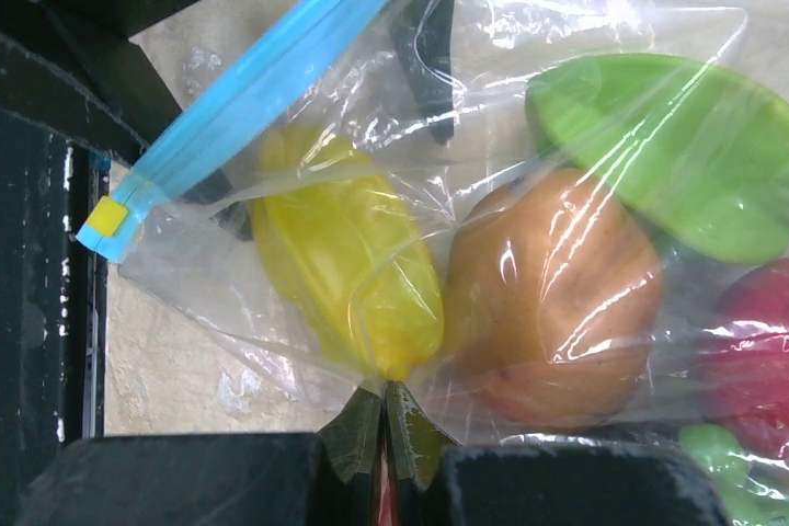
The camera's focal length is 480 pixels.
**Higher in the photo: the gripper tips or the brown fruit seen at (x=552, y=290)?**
The brown fruit seen at (x=552, y=290)

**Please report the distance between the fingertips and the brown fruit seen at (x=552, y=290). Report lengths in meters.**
0.057 m

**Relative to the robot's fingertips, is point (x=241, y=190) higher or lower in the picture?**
Higher

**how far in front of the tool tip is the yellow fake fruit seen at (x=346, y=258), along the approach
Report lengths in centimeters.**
2.7 cm

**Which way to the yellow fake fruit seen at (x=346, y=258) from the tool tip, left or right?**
Left

